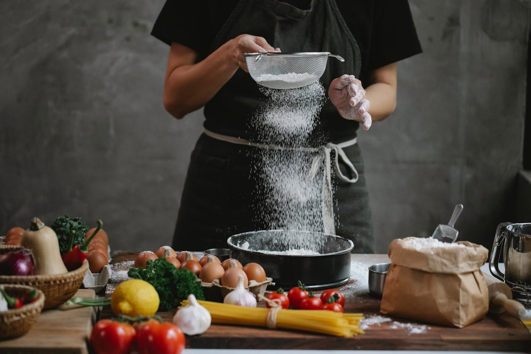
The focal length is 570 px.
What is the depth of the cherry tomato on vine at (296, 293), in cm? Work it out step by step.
Endpoints: (304, 285), (289, 306)
True span ≈ 6.4 cm
Apparent span = √((304 − 289)² + (306 − 285)²) = 26 px
Depth = focal length × true span ÷ apparent span = 570 × 6.4 ÷ 26 = 140.3 cm
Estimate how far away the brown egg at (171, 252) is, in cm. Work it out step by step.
Endpoints: (154, 252), (176, 251)
True span ≈ 6.5 cm
Apparent span = √((176 − 154)² + (252 − 251)²) = 22 px
Depth = focal length × true span ÷ apparent span = 570 × 6.5 ÷ 22 = 168.4 cm
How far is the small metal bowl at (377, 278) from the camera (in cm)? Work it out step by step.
Endpoints: (385, 263), (376, 297)
True span ≈ 9.5 cm
Apparent span = √((385 − 376)² + (297 − 263)²) = 35 px
Depth = focal length × true span ÷ apparent span = 570 × 9.5 ÷ 35 = 154.7 cm
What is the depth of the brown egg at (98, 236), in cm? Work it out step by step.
Endpoints: (85, 238), (108, 238)
True span ≈ 8.1 cm
Apparent span = 108 − 85 = 23 px
Depth = focal length × true span ÷ apparent span = 570 × 8.1 ÷ 23 = 200.7 cm
